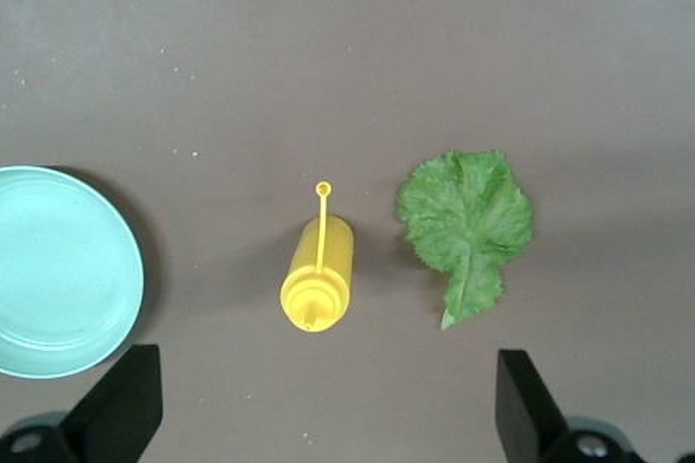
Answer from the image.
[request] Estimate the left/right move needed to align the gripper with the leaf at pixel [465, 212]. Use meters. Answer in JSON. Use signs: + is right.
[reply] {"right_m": 0.099}
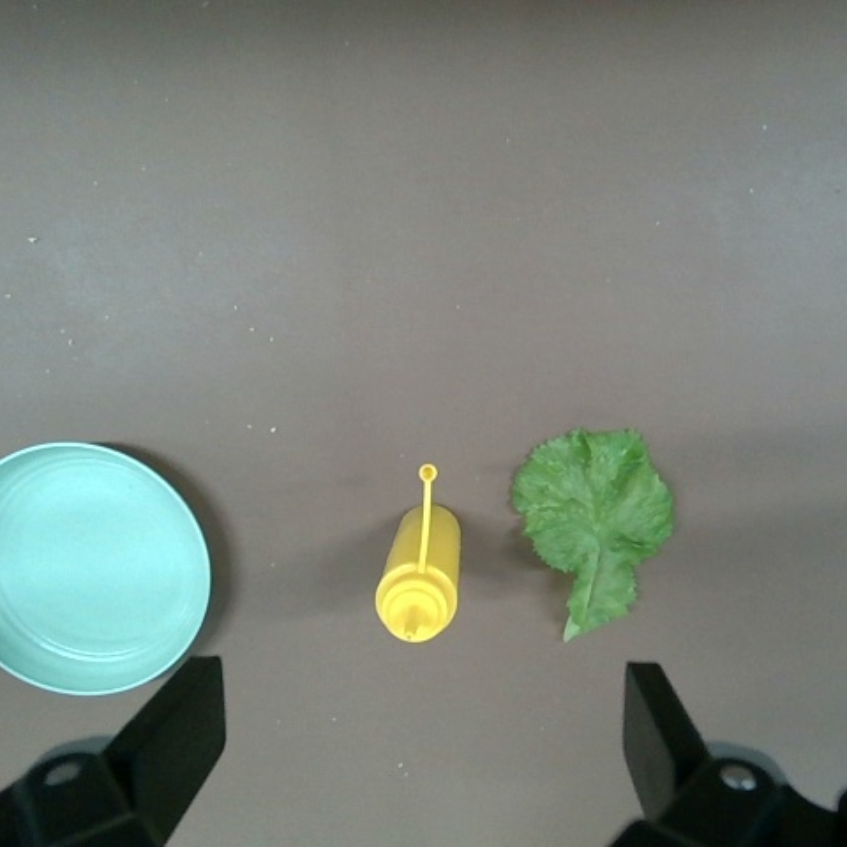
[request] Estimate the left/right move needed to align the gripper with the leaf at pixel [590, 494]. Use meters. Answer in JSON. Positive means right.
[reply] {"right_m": 0.102}
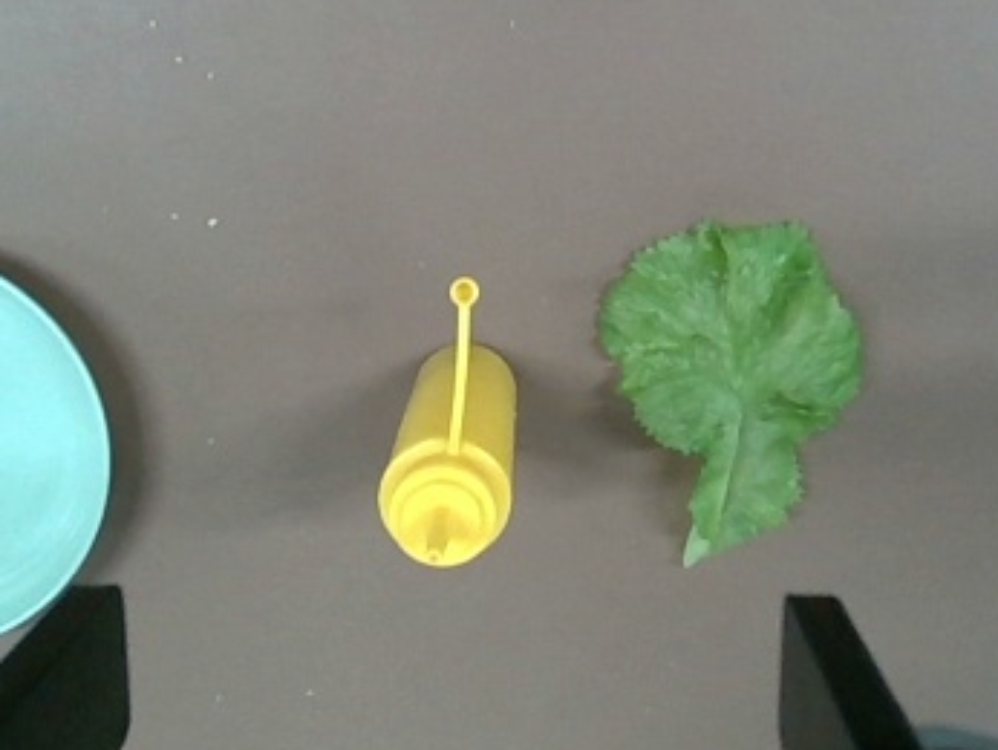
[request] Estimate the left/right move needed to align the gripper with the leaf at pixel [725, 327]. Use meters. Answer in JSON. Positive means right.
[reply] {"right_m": 0.103}
